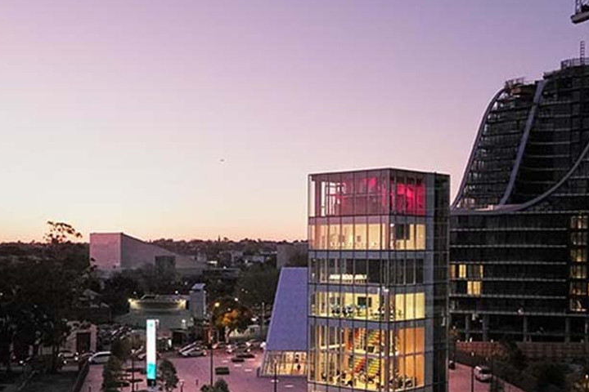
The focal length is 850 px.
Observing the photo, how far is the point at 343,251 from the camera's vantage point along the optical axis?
67.0m

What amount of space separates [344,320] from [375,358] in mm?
3909

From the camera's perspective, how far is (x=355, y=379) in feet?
212

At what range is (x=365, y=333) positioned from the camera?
213ft

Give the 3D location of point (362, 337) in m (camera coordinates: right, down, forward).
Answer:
(5.28, 10.99, 65.05)

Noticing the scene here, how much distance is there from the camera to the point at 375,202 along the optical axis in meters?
65.9

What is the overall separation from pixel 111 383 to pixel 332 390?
18762 mm

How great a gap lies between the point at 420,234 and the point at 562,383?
1911 centimetres

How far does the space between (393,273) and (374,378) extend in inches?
321

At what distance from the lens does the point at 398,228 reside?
65.7 meters

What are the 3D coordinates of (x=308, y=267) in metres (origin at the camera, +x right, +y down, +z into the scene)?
(1.21, 6.06, 71.19)

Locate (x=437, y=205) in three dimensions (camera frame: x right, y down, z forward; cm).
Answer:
(1159, 80, 6887)

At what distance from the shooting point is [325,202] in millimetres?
68438

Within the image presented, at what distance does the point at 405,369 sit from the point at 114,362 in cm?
2768

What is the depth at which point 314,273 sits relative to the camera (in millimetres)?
68859

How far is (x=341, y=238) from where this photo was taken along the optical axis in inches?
2658

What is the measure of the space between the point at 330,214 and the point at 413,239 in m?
6.93

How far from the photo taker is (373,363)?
210 feet
